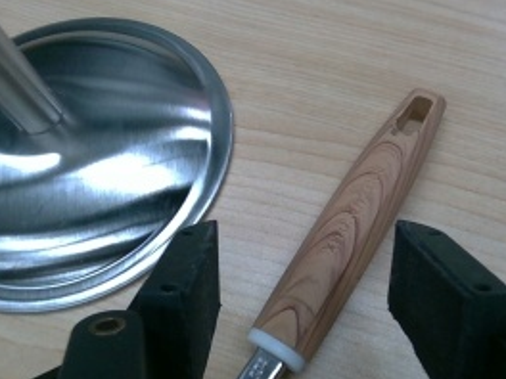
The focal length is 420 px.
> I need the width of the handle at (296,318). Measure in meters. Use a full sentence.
The breadth of the handle at (296,318) is about 0.022 meters.
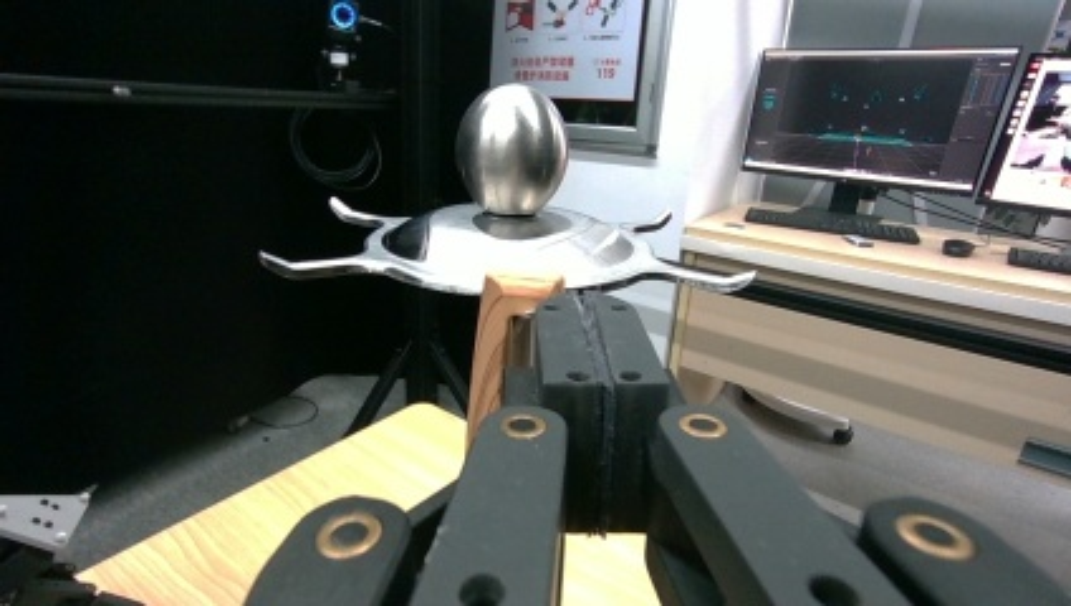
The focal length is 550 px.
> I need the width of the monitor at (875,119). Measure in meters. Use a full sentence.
The breadth of the monitor at (875,119) is about 0.358 meters.
